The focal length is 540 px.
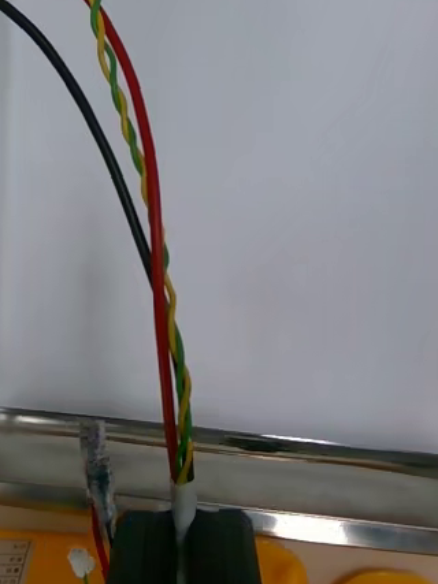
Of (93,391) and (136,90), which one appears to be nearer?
(136,90)

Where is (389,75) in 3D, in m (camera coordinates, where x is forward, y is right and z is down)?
(0.184, 0.058, -0.074)

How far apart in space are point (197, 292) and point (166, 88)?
7.5 cm

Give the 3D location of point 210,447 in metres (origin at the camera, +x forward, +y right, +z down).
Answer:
(0.220, -0.004, 0.062)

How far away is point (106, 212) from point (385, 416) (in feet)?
0.443

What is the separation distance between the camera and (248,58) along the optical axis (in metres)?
0.182

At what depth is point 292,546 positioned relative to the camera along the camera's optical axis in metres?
0.238

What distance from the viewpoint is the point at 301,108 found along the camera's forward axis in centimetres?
18.7

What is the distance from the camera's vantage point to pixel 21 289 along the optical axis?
8.13 inches

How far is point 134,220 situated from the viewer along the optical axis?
19.6cm

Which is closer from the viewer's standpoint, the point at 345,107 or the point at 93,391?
the point at 345,107

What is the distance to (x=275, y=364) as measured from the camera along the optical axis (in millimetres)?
214

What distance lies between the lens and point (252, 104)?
7.36 inches

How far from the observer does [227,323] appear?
8.25 inches

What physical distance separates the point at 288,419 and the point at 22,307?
11.4 cm

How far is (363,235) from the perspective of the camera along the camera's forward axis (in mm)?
200

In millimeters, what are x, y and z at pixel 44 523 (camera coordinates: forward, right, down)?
(237, -77, 101)

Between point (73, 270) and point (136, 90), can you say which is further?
point (73, 270)

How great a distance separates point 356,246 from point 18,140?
0.130 metres

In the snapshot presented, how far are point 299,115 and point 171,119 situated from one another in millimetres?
45

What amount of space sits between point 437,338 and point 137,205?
0.124 m
